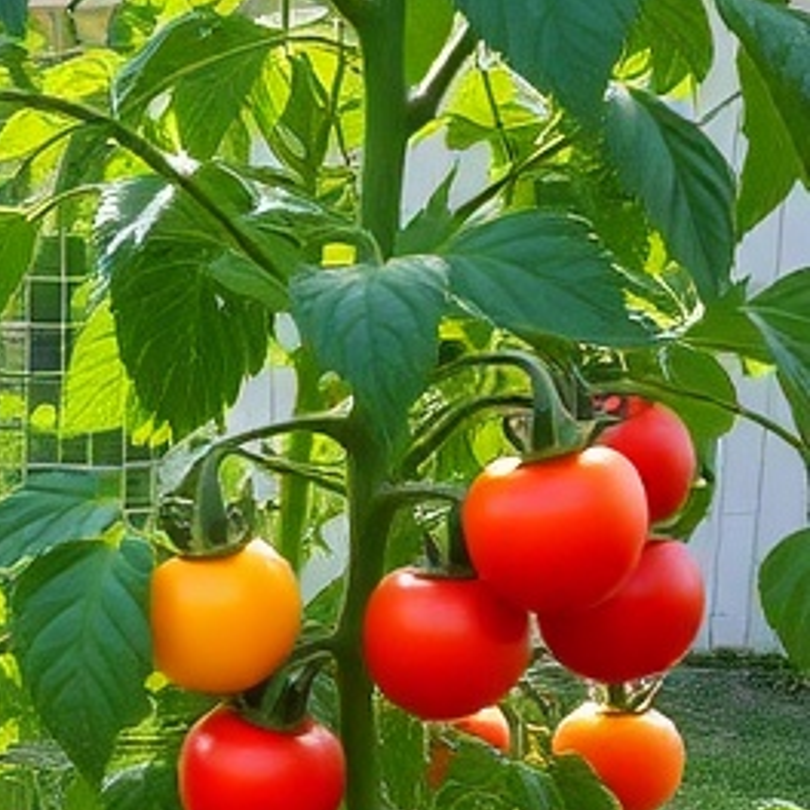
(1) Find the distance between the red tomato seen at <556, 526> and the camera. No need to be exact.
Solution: 124cm
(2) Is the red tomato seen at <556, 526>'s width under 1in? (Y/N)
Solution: N
